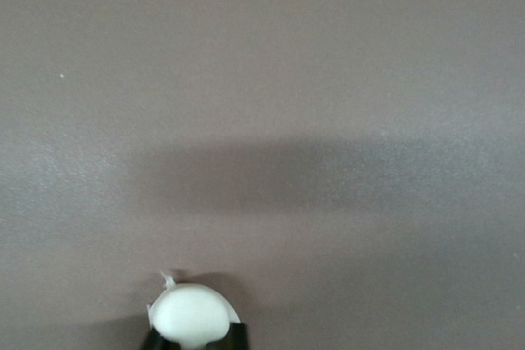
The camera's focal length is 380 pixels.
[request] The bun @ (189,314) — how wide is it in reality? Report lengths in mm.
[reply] 29 mm
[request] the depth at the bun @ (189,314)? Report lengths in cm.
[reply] 14.6 cm
